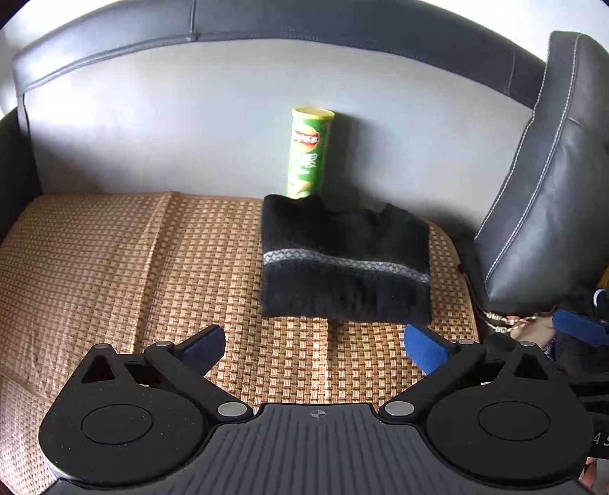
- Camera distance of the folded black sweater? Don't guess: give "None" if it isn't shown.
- 44.9 cm
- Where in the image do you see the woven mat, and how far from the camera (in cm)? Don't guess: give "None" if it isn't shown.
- (x=113, y=259), 44.2 cm
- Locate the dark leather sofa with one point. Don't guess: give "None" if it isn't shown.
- (x=342, y=23)
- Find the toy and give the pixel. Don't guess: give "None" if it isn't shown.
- None
